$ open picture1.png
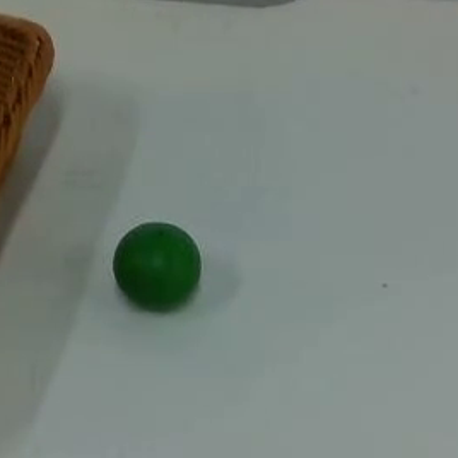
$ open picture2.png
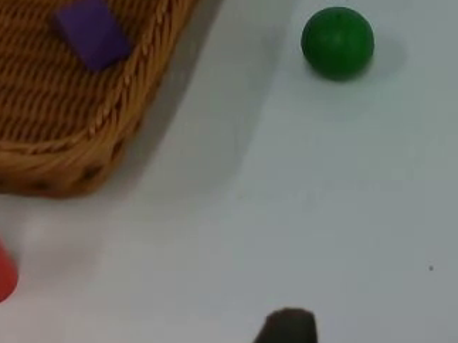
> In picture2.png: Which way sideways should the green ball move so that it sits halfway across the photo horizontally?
Left.
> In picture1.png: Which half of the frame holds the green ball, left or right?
Left.
